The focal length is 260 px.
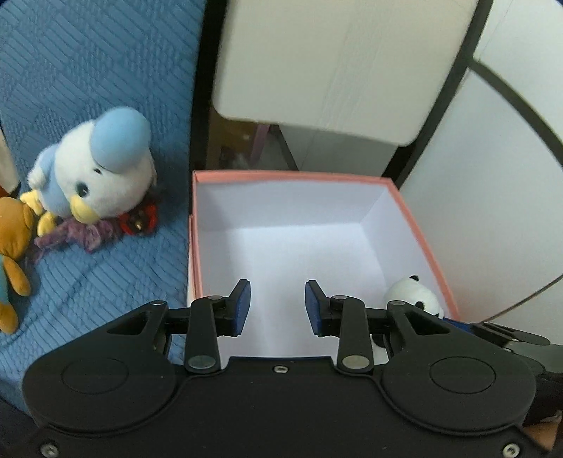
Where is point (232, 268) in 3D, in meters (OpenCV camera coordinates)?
(-0.066, 0.062, 0.355)

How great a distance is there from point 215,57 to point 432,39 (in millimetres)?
257

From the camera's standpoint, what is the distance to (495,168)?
0.959ft

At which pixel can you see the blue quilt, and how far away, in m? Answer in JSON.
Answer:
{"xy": [88, 70], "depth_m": 0.215}

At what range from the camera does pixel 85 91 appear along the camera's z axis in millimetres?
233

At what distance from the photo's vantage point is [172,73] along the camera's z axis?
0.805 feet

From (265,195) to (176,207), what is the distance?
0.479ft

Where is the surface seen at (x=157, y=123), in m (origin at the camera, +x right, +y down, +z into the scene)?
(-0.158, -0.129, 0.293)

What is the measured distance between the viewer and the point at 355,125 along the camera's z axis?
310mm

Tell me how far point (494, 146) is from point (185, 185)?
1.594 ft

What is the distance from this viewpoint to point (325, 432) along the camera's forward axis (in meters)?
0.04

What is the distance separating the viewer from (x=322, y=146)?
81.6cm

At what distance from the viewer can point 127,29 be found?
0.19m

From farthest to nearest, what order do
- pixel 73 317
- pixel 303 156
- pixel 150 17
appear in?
1. pixel 303 156
2. pixel 73 317
3. pixel 150 17

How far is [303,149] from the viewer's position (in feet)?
3.15

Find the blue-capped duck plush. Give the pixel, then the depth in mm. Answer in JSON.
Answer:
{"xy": [102, 169], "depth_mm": 214}

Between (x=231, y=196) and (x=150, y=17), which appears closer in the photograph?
(x=150, y=17)

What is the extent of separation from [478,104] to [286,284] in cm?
43.1

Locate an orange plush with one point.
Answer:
[14,229]

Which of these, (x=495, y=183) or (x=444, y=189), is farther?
(x=444, y=189)
